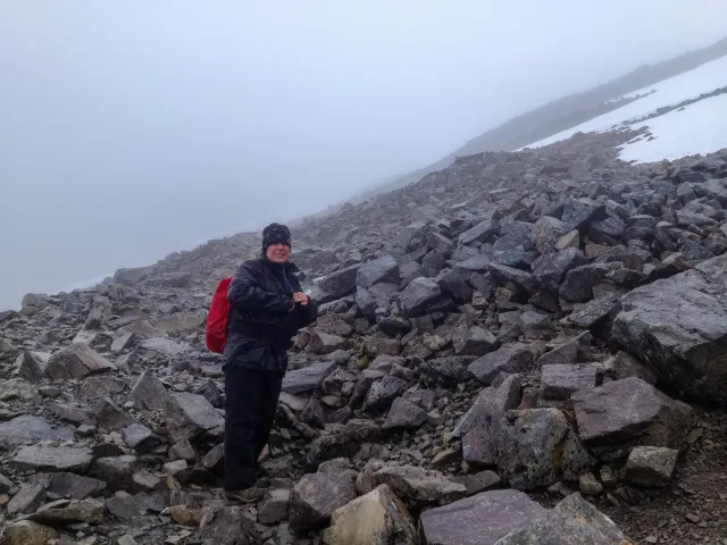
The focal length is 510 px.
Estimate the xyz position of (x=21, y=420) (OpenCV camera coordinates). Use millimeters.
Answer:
(-4056, 1756, 6027)

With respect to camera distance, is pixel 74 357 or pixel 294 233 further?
pixel 294 233

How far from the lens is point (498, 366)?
6230 millimetres

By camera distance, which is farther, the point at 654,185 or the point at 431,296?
the point at 654,185

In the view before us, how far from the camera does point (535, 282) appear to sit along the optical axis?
7.91m

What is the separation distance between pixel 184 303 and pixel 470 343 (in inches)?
407

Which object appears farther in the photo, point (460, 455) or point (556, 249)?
point (556, 249)

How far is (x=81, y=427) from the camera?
20.2ft

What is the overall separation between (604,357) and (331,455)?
3.30m

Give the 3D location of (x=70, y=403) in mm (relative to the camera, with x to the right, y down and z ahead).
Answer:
(-3868, 1735, 6730)

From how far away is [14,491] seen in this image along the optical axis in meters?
4.65

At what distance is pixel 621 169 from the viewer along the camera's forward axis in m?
18.5

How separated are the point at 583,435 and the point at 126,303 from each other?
12.4 meters

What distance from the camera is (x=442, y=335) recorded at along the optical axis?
7719mm

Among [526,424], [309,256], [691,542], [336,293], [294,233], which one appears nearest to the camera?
[691,542]

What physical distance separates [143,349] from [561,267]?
7895 millimetres

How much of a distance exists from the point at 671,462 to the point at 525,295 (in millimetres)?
4375

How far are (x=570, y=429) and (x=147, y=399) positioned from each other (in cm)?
550

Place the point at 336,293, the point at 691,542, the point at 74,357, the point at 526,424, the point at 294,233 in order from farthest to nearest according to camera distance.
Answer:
the point at 294,233 > the point at 336,293 > the point at 74,357 > the point at 526,424 > the point at 691,542

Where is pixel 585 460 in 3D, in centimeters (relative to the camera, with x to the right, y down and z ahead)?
(186, 157, 426)

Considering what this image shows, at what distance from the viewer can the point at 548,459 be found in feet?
14.0

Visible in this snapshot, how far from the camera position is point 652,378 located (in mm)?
4953

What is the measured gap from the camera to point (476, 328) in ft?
23.9
